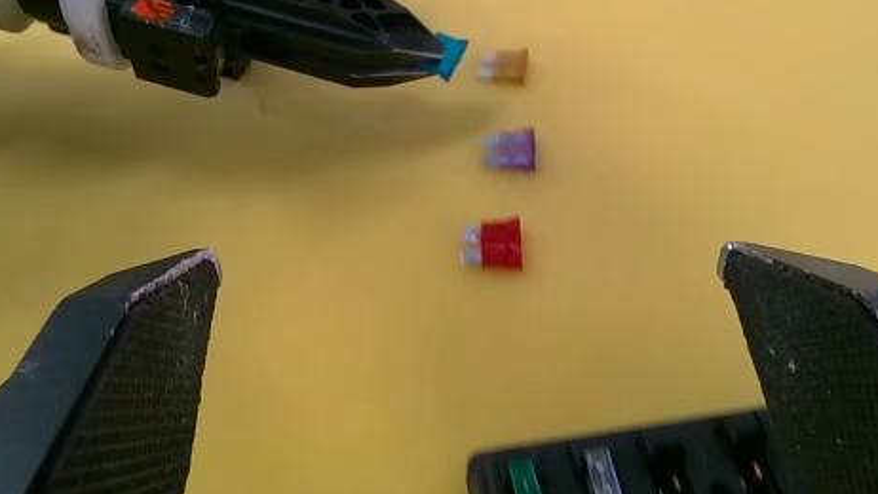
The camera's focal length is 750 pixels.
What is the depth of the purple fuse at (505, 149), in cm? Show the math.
Physical size ~ 1.8 cm
Opposite edges: (485, 149), (534, 149)
Size in the image = 534 - 485 = 49 px
Depth = focal length * physical size / size in the image = 750 * 1.8 / 49 = 27.6 cm
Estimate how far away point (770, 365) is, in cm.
9.4
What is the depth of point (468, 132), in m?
0.277
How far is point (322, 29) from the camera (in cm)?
25.4
